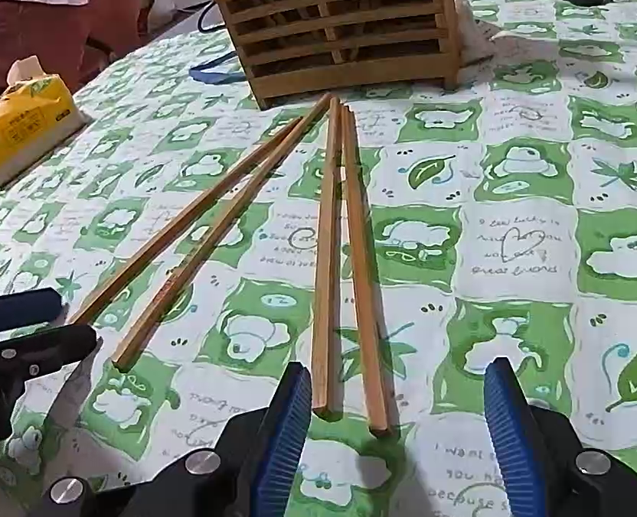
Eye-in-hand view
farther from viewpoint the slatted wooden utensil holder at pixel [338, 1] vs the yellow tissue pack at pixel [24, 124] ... The yellow tissue pack.
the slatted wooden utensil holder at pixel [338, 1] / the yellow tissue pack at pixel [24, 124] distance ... 34.4 centimeters.
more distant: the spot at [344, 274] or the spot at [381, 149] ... The spot at [381, 149].
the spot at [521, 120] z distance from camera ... 21.9 centimeters.
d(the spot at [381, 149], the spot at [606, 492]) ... 20.4 centimeters.
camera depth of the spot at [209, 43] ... 50.3 centimeters.
